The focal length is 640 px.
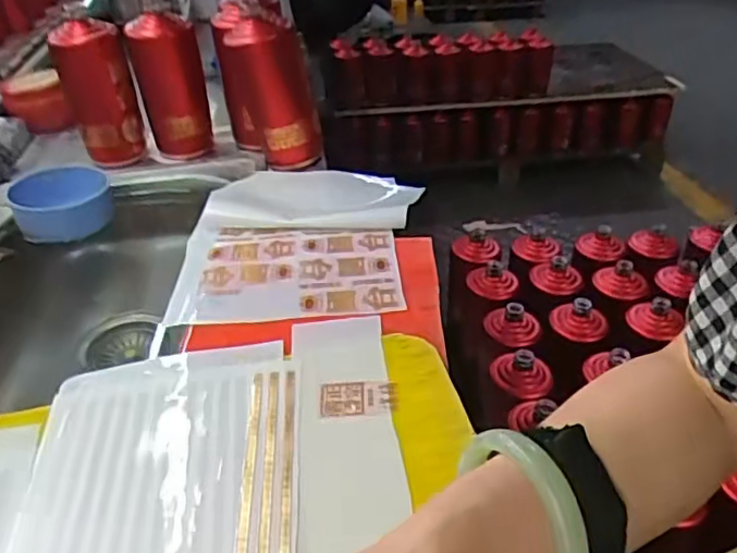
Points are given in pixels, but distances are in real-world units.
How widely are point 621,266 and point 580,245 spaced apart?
5.01 inches

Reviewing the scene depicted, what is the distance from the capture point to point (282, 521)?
1.280ft

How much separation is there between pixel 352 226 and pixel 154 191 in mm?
323

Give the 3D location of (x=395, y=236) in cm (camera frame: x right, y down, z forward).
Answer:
(2.8, -4.1, 67.0)

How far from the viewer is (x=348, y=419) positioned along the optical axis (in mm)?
456

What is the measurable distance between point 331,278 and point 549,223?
1.584 meters

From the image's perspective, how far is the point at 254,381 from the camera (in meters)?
0.489

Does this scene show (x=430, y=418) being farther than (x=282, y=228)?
No

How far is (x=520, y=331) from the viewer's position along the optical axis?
2.979 ft

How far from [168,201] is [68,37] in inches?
8.99

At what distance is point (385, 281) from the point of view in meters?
0.598

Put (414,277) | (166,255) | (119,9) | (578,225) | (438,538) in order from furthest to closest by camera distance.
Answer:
(578,225), (119,9), (166,255), (414,277), (438,538)

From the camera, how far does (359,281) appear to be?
23.61 inches

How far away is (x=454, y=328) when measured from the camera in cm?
112.9

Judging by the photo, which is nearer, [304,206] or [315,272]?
[315,272]

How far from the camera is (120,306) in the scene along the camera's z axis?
0.754m

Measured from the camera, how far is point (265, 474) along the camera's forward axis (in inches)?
16.53

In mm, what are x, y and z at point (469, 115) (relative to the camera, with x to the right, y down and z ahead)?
(371, -588, 2358)

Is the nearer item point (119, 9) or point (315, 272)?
point (315, 272)

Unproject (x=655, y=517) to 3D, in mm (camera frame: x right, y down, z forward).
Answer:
(132, 111, 295)

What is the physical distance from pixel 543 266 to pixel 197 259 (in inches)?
23.19

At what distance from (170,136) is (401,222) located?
378mm

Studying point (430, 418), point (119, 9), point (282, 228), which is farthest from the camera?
point (119, 9)
